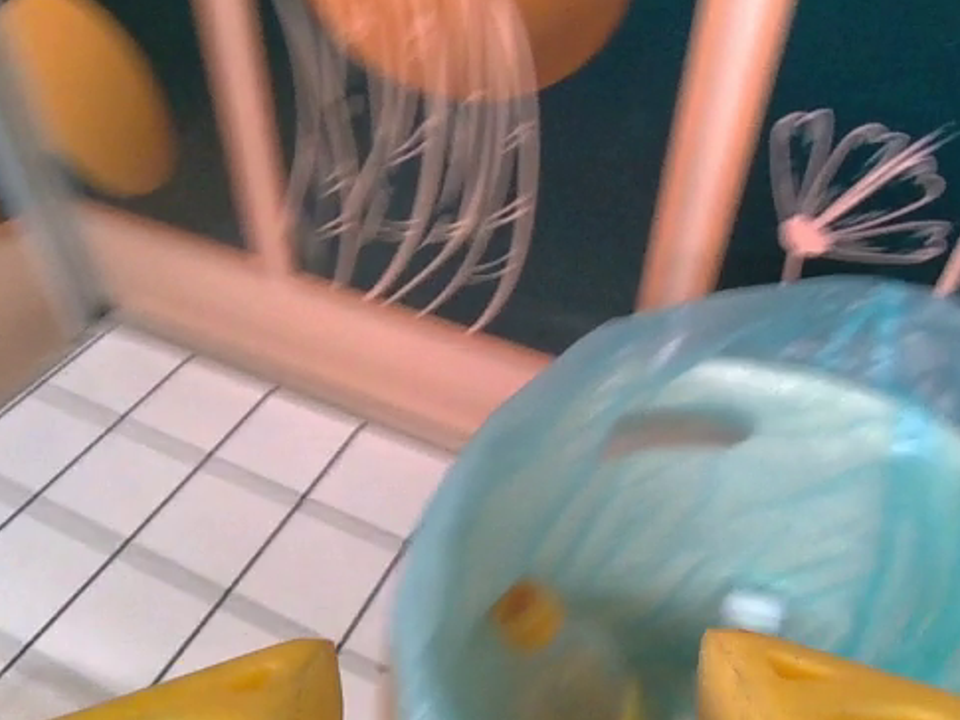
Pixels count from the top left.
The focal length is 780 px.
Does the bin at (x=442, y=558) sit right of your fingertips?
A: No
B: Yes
A
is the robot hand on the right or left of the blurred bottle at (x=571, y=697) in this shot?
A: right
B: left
B
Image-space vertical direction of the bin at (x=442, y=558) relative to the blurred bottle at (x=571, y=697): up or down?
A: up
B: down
A
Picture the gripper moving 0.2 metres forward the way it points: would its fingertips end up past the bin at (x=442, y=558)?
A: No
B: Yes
B
